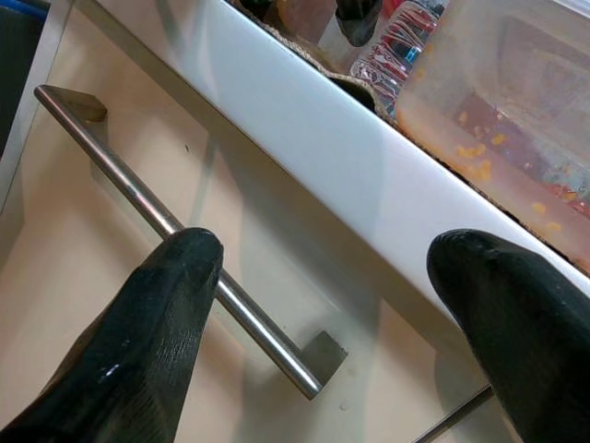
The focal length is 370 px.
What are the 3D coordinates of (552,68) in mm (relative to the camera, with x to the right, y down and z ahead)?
(80, -46, 114)

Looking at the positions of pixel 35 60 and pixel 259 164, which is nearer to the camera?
pixel 259 164

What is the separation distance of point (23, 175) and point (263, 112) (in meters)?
0.234

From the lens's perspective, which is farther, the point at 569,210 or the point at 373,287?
the point at 373,287

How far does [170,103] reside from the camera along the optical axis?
201mm

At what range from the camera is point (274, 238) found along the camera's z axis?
0.171m

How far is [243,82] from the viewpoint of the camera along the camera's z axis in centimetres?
15.6

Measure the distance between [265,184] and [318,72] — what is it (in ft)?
0.178

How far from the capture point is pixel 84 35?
240 mm

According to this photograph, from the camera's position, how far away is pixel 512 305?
2.76 inches

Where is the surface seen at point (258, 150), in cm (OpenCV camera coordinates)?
(-1.6, -3.1, 17.2)

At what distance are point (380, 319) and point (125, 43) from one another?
0.210 metres

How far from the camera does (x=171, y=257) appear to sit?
3.09 inches

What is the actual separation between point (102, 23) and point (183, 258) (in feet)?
0.725

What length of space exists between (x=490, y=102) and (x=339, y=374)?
123 mm

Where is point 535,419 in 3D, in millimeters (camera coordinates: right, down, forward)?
(44, 36, 66)

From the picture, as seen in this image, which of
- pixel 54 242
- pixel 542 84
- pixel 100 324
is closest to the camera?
pixel 100 324

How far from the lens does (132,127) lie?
216mm

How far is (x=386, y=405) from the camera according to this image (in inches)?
6.05

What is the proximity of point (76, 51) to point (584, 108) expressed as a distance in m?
0.279

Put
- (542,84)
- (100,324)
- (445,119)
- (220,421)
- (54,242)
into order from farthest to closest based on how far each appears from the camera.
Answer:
(54,242) > (220,421) > (445,119) > (542,84) > (100,324)

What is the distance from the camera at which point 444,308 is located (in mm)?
122

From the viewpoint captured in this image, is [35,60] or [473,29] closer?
[473,29]
